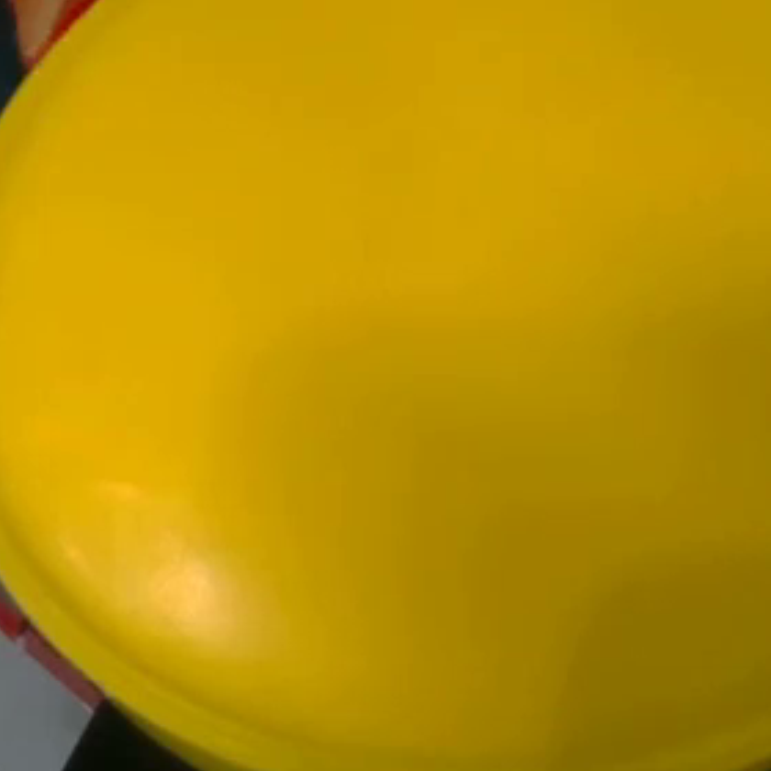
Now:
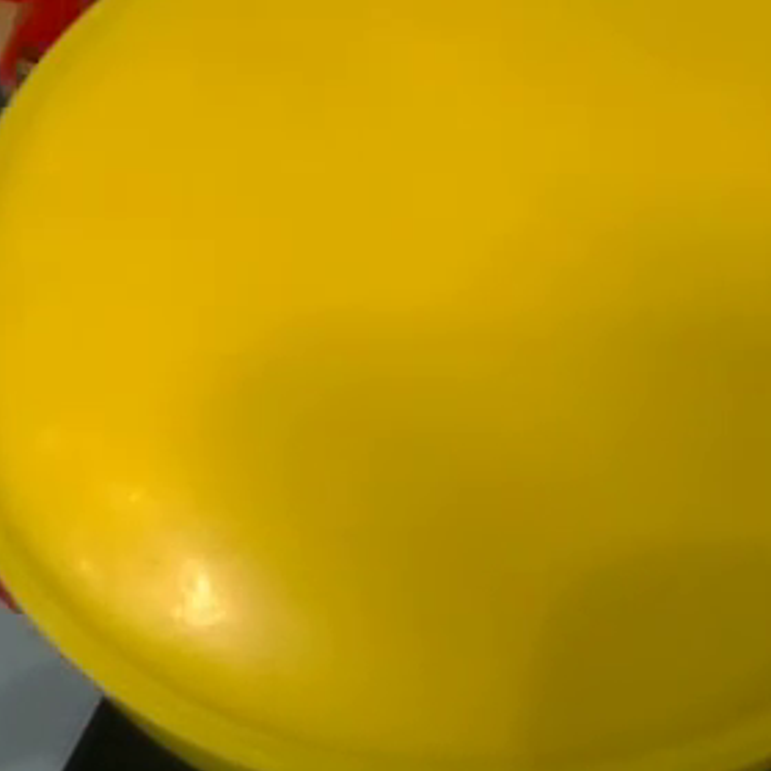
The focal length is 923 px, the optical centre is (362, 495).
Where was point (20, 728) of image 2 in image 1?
[12, 757]
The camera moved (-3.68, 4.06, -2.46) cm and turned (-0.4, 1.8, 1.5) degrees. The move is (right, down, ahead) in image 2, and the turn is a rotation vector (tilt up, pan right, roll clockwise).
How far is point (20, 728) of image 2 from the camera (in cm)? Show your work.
Match in image 1: (12, 757)
Lens distortion: small
Corrected for the turn = (12, 757) rotated by (0.4, -1.8, -1.5) degrees = (-14, 763)
Parallax in y = 763 - 728 = 35 px
Pixels from centre = 763 - 495 = 268 px
Depth = (focal length × move down - pixels from centre × move ahead) / parallax = (923 × 4.06 - 268 × (-2.46)) / 35 = (3747.38 - (-659.28)) / 35 = 4406.66 / 35 = 125.9 cm
